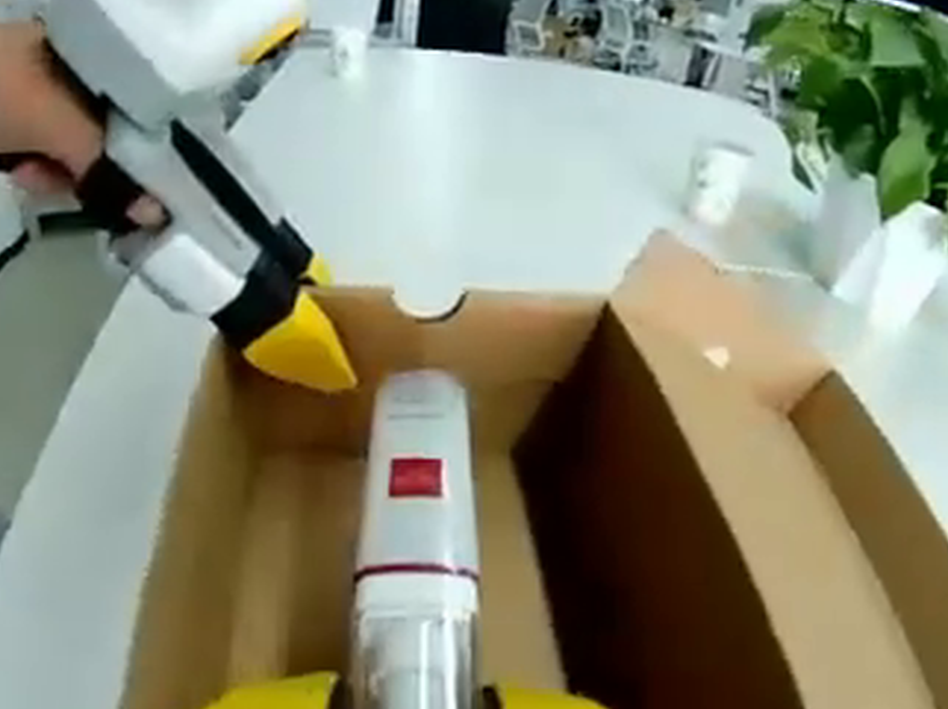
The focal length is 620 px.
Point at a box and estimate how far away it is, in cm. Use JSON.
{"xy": [719, 560], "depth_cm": 16.4}
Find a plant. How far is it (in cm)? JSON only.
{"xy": [908, 98], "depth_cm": 33.4}
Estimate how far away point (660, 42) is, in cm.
463.2
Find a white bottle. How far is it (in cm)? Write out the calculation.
Location: (419, 554)
Endpoints: (354, 572), (478, 572)
Apparent size = 478 − 354 = 124 px
Physical size ≈ 2.8 cm
Depth = focal length × physical size / apparent size = 620 × 2.8 / 124 = 14.0 cm
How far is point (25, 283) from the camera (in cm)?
182.6
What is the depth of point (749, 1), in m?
4.504
